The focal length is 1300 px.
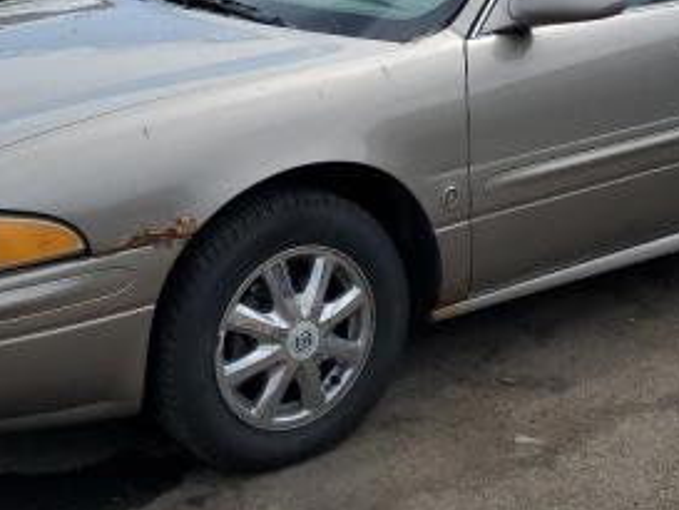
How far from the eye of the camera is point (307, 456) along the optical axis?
336 centimetres

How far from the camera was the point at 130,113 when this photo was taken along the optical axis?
2.99m

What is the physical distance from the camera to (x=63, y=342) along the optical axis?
9.44ft

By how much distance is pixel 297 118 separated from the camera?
10.3ft

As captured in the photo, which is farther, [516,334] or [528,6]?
[516,334]

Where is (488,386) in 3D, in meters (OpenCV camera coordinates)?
(0.43, 0.38, 3.82)

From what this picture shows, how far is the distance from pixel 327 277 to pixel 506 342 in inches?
41.4

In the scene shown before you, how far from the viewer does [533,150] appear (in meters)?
3.59

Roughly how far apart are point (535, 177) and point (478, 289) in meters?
0.35

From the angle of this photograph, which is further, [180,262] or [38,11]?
[38,11]

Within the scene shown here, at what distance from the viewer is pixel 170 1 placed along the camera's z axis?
397 cm

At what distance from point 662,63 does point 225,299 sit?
1601 mm

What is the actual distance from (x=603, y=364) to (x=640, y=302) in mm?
545

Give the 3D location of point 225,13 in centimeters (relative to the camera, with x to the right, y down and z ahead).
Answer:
(-33, -70, 377)

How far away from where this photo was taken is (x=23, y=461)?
11.3ft

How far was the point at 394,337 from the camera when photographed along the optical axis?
11.3ft

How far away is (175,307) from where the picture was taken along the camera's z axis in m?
3.02

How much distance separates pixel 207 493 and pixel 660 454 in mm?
1166

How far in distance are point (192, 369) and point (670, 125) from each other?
5.61ft

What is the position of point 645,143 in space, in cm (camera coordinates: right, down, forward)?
(91, -33, 384)

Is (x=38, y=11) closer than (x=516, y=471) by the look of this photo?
No
